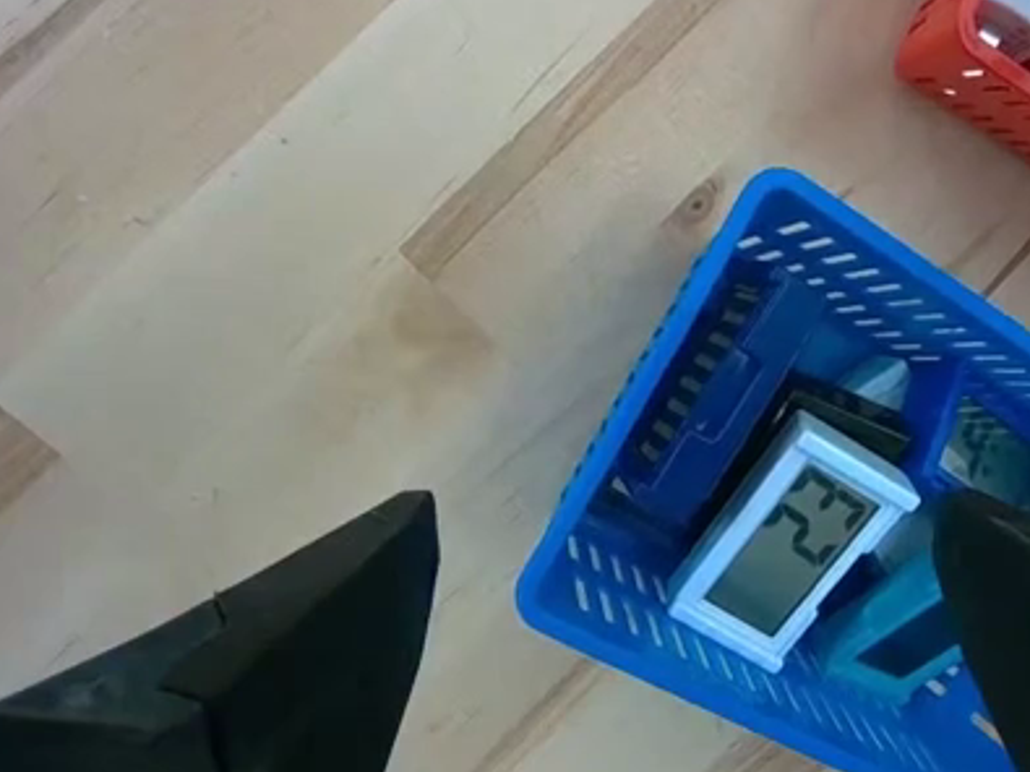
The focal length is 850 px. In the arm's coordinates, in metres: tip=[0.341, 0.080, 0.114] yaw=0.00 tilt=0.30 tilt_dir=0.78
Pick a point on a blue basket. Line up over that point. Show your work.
Blue basket: pixel (634, 603)
Going straight down, the gripper lands at: (555, 381)
Error right in the image ≈ 0.015 m
Error up in the image ≈ -0.053 m
Image right, in the arm's axes = (cos(yaw), sin(yaw)) = (cos(0.00), sin(0.00)) = (1.000, 0.000)
Image up, in the arm's axes = (-sin(yaw), cos(yaw)) = (0.000, 1.000)
Move = error right · image right + error up · image up = 0.015 · (1.000, 0.000) + (-0.053) · (0.000, 1.000) = (0.015, -0.053) m
Target = tip + move = (0.341, 0.080) + (0.015, -0.053) = (0.356, 0.027) m
Length of the move = √(0.015² + (-0.053)²) = 0.055 m
Lined up before the move (within 0.02 m)? 0.055 ≥ 0.02, so no
